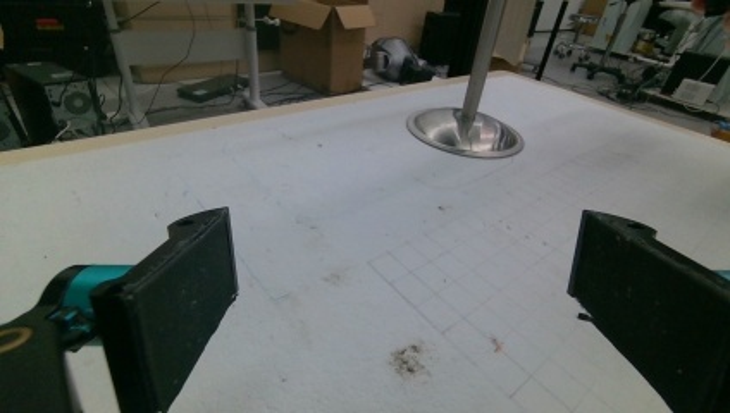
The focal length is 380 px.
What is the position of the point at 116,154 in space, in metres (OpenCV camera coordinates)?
(-0.239, -0.050, 0.356)

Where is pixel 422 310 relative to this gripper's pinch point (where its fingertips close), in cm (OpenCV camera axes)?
(2.7, 5.9, 12.3)

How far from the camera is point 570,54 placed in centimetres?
370.7

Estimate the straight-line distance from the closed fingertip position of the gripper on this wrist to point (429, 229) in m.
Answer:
0.198

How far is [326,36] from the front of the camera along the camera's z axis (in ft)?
7.047

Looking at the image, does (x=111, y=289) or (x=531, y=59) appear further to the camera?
(x=531, y=59)

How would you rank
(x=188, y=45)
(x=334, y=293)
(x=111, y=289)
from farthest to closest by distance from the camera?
(x=188, y=45), (x=334, y=293), (x=111, y=289)

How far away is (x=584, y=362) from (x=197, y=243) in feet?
0.760

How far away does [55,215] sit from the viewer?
27.4 cm

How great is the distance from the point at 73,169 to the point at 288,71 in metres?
2.328

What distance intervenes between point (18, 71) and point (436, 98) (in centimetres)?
151.1

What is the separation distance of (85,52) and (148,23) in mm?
521

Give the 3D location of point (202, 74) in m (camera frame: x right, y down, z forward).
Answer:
(-1.000, -0.807, 2.279)

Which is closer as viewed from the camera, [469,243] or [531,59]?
[469,243]

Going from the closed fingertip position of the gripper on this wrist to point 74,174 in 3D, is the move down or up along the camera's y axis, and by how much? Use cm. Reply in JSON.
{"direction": "up", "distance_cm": 3.5}

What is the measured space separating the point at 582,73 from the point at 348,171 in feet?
12.957

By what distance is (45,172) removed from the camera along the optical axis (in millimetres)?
317

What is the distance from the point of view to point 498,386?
19.9 cm

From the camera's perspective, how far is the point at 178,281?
0.066m

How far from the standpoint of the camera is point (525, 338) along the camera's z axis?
0.743 ft

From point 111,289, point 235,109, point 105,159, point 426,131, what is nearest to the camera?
point 111,289

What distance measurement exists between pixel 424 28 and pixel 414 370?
128.26 inches

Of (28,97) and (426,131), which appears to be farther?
(28,97)

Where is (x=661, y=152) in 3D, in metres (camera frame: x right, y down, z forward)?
(0.398, -0.073, 0.497)

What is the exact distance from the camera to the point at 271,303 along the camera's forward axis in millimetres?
229

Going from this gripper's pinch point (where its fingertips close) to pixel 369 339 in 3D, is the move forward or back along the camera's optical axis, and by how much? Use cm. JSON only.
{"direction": "forward", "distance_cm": 10.1}

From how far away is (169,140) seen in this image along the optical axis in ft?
1.272
